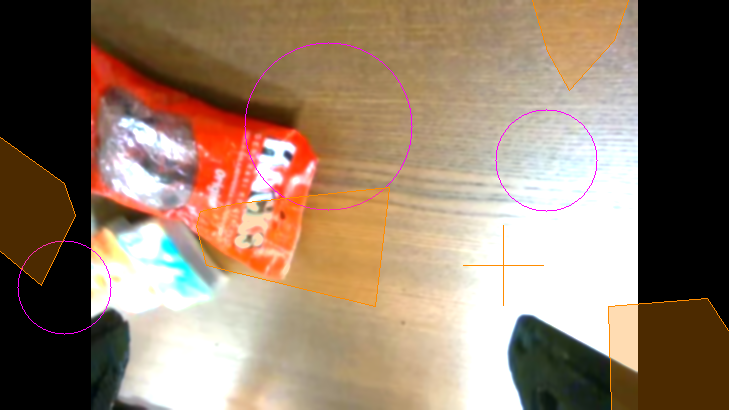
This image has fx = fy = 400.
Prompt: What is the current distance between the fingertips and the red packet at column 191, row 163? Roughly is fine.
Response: 173mm.

